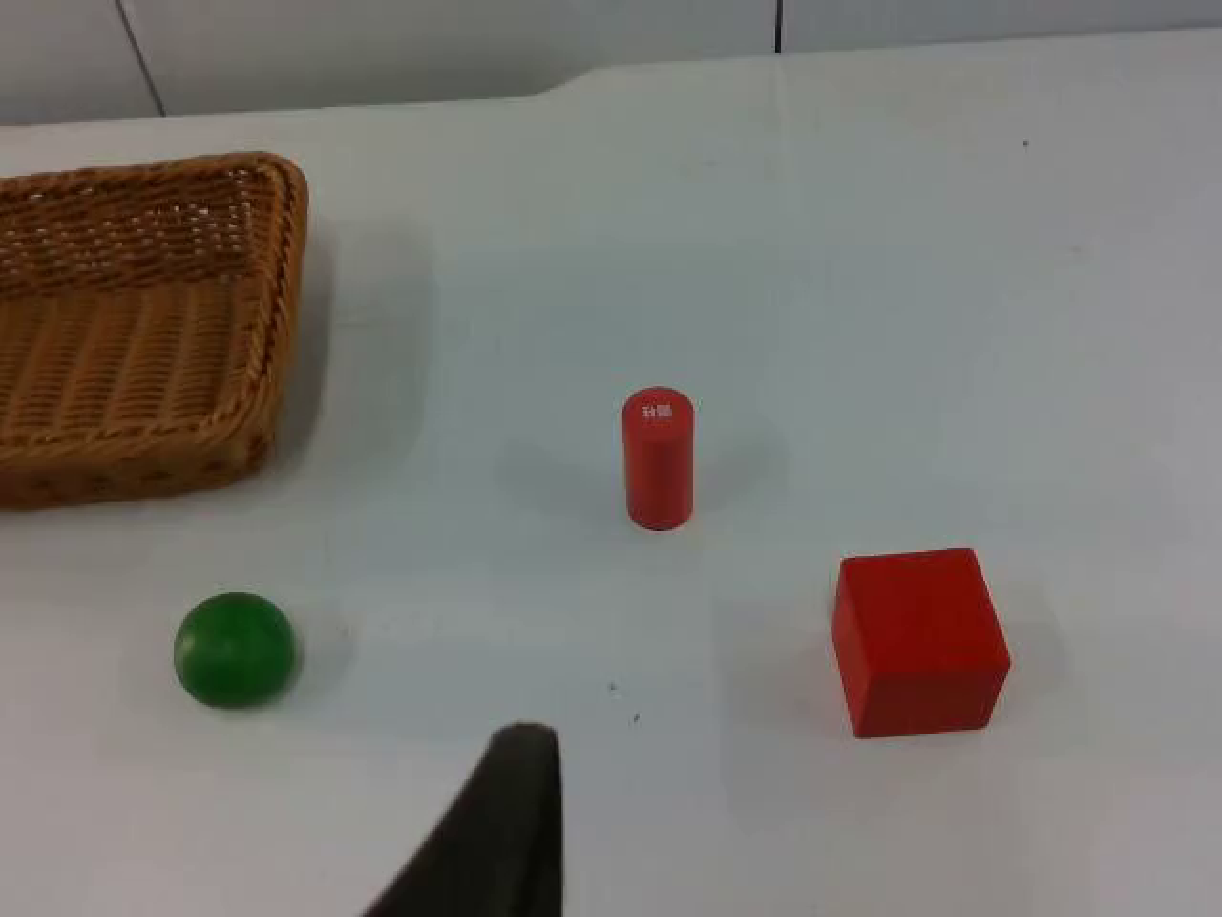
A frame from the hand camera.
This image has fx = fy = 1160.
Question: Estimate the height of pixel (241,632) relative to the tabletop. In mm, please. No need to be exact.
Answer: Around 37 millimetres.

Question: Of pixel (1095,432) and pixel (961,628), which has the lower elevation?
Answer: Pixel (1095,432).

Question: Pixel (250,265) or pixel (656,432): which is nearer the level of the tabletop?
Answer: Pixel (250,265).

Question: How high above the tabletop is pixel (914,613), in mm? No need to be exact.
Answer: Around 49 millimetres.

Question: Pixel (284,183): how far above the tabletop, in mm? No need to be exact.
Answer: Around 66 millimetres.

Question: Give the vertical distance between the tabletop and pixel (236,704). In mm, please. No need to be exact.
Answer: Around 17 millimetres.

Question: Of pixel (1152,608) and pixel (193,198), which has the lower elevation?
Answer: Pixel (1152,608).

